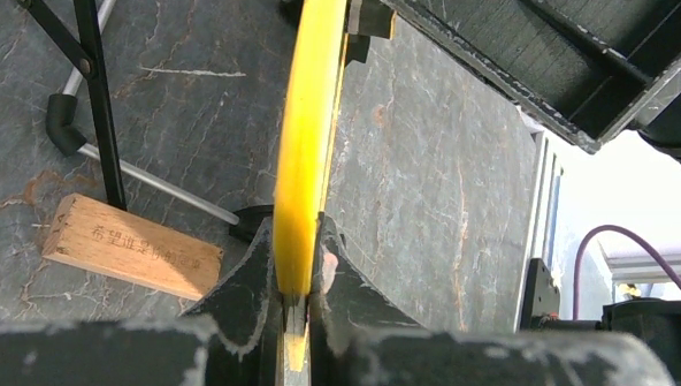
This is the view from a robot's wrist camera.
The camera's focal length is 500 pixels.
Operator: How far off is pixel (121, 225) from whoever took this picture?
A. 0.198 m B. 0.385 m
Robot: A
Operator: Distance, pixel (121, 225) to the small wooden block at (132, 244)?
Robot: 0.009 m
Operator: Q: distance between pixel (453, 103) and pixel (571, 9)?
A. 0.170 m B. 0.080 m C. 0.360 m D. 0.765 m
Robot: C
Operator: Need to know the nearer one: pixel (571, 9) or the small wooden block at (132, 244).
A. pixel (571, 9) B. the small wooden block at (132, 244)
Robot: A
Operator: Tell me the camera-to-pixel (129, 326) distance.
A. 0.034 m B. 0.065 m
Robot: A
